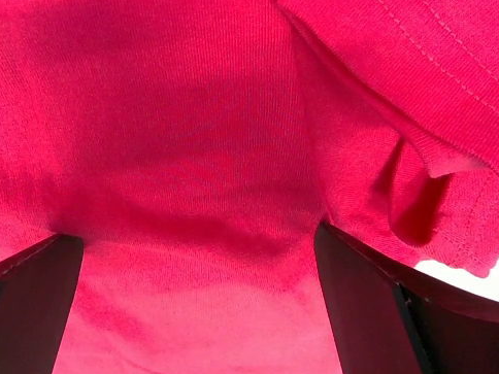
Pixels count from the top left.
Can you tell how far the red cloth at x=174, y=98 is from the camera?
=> 12.0 cm
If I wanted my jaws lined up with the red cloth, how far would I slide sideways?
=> left 0.6 cm
